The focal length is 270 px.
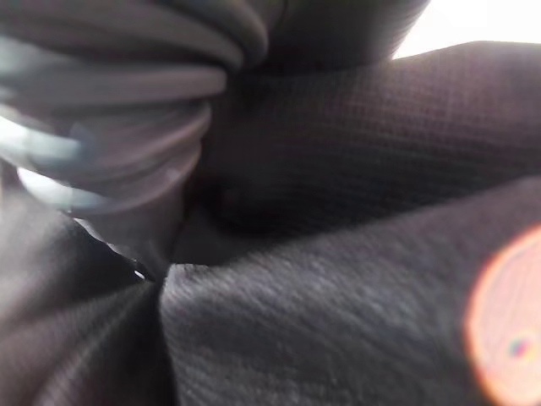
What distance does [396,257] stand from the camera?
0.245 feet

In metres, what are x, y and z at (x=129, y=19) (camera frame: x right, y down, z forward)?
(-0.019, -0.030, 0.040)

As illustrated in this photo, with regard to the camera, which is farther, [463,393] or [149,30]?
[463,393]

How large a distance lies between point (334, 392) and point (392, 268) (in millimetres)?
35

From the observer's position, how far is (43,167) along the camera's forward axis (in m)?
0.055

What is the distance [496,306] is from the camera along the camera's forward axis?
6.8 centimetres

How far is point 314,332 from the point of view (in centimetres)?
6.9

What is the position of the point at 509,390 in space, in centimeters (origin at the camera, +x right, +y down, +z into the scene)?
(6.0, 4.1, 6.2)

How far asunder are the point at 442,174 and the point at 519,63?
36 millimetres

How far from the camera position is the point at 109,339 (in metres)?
0.071

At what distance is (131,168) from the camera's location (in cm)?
5.8

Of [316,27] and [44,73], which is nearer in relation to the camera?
[44,73]

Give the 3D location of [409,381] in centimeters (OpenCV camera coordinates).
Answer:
(3.7, 4.0, 6.6)

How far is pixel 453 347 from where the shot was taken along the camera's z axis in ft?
0.216

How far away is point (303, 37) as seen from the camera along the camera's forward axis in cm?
6.6

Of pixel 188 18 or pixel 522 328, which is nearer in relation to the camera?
pixel 188 18

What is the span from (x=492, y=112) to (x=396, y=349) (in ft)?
0.230

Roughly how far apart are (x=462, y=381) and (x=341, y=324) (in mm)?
30

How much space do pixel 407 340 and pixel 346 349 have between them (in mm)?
15

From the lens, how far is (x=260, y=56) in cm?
6.0

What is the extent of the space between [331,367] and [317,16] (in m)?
0.086
